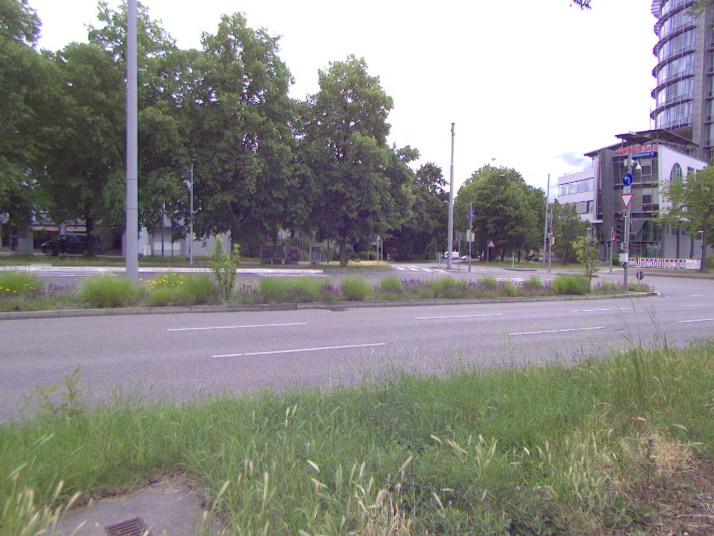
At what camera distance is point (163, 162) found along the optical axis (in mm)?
30812

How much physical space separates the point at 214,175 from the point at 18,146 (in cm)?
1023

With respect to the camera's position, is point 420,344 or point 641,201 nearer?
point 420,344

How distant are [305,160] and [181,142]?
8013mm

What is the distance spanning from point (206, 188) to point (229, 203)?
2047mm

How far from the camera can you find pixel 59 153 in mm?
29147

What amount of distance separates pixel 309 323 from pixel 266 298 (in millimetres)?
4277

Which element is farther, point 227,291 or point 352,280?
point 352,280

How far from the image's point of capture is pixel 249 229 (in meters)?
34.2

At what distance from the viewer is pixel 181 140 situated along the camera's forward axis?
3160 centimetres

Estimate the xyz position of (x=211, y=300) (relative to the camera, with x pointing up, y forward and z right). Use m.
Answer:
(-0.87, 14.08, -4.04)

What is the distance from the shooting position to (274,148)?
101ft

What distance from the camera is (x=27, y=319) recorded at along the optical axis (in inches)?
419

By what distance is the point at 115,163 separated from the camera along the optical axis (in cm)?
2901

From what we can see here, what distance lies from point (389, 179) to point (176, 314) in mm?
26292

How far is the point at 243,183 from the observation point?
31.7 meters

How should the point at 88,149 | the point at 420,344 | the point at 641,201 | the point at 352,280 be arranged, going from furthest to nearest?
1. the point at 641,201
2. the point at 88,149
3. the point at 352,280
4. the point at 420,344

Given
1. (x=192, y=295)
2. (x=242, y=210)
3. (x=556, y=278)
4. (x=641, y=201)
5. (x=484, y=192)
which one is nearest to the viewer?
(x=192, y=295)

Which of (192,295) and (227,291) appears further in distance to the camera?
(227,291)

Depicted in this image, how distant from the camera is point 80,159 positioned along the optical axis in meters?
29.7

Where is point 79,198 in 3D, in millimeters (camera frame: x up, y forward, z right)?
(3942, 29696, -16408)

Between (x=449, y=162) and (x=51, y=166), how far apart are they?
28.6m

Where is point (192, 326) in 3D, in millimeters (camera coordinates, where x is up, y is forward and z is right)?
(-1103, 10072, -3261)
